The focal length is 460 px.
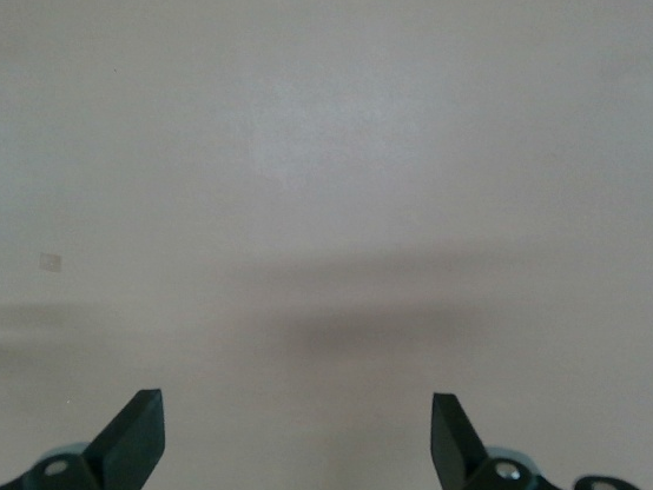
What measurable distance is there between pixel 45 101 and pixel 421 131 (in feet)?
1.547

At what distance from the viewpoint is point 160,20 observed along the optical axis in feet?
1.804

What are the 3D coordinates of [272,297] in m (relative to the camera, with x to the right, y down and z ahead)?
(-0.069, 0.067, 0.590)

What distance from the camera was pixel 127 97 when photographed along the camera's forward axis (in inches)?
22.20

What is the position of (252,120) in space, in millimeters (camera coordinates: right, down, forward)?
(-91, -154, 562)

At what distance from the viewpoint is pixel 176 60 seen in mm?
555

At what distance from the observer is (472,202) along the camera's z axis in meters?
0.564

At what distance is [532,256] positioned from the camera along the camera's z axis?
57.0cm

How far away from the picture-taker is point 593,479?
0.099 meters

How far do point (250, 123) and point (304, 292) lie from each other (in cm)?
22.3

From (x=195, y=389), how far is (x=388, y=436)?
0.868ft

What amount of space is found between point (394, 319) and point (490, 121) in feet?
0.899

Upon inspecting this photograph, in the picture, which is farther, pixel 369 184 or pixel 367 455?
pixel 367 455

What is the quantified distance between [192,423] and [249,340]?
14.1 cm

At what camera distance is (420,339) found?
23.21 inches

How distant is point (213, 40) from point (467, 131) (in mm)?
329

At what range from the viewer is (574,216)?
0.561 meters

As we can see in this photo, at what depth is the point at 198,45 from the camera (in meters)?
0.552

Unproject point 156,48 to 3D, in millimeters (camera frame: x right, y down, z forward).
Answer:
(-209, -241, 555)

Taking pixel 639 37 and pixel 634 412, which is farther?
pixel 634 412
